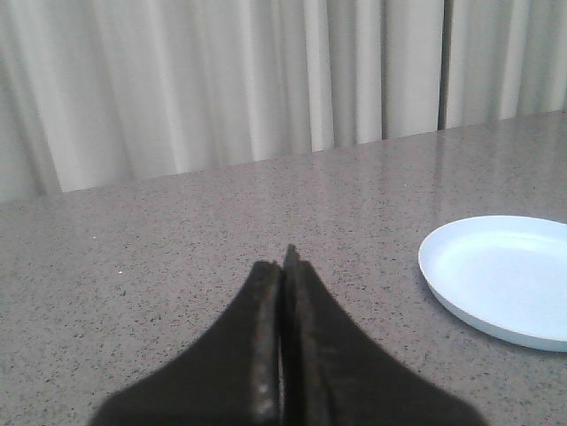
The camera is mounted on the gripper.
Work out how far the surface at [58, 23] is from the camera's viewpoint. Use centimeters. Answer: I'd say 61.8 centimeters.
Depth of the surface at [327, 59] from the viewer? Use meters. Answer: Estimated at 0.720 meters.
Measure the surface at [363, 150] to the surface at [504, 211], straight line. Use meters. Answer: approx 0.288 meters
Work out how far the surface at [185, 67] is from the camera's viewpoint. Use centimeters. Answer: 68.2 centimeters from the camera.
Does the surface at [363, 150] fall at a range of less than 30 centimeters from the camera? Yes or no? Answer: No.
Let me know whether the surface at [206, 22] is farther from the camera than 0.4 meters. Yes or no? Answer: Yes.
